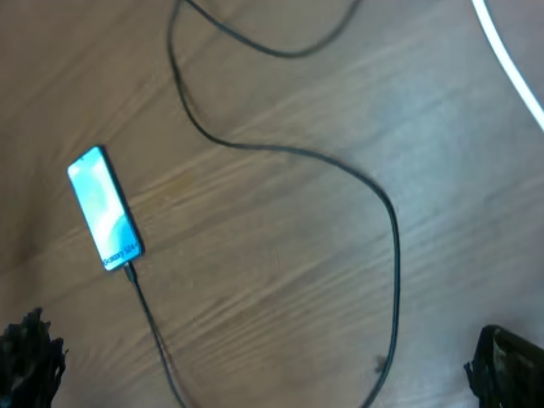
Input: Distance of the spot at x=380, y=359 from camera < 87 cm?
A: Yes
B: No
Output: A: Yes
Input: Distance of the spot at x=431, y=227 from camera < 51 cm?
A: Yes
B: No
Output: A: Yes
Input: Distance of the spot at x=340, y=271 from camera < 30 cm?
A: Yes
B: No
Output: B: No
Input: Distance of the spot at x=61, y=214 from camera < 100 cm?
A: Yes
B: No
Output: A: Yes
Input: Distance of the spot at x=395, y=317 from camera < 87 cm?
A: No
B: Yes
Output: B: Yes
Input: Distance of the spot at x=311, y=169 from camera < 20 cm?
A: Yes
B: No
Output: B: No
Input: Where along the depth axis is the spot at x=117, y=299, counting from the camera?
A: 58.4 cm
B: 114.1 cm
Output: A: 58.4 cm
